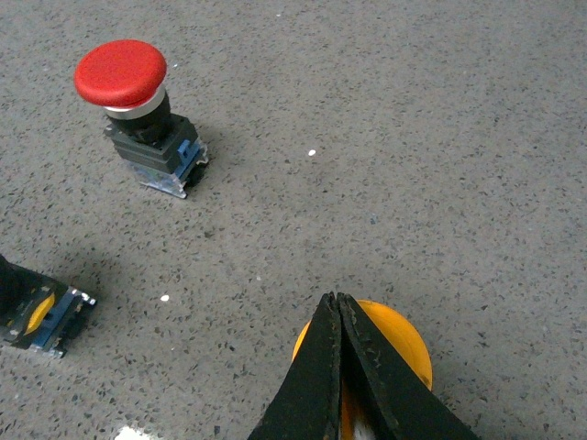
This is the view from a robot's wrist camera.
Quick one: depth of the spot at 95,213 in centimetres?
20.8 centimetres

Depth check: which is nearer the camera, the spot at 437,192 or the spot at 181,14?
the spot at 437,192

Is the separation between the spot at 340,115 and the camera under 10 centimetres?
no

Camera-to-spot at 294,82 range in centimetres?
25.6 centimetres

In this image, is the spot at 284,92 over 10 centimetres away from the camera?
yes

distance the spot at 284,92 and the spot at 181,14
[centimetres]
12.2 centimetres

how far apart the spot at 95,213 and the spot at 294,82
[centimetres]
15.5 centimetres

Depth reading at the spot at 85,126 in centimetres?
23.8 centimetres

